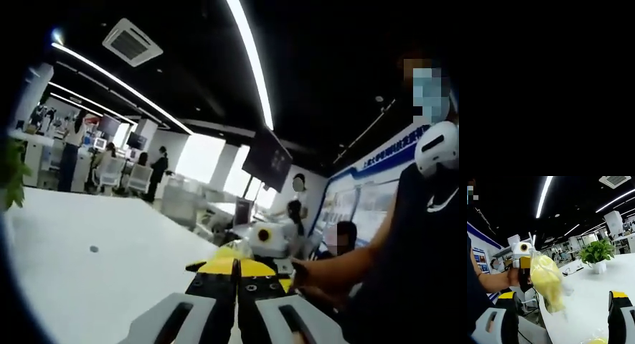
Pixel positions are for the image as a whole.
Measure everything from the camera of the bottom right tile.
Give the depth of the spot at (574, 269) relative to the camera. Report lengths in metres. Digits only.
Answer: 1.154
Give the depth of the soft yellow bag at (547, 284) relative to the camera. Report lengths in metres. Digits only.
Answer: 0.090
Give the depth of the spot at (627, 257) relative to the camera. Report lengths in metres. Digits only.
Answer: 0.565
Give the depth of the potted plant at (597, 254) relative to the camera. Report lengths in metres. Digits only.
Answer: 0.563
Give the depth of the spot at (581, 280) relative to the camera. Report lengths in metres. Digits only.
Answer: 0.715
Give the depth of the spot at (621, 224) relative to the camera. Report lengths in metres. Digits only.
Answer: 3.069
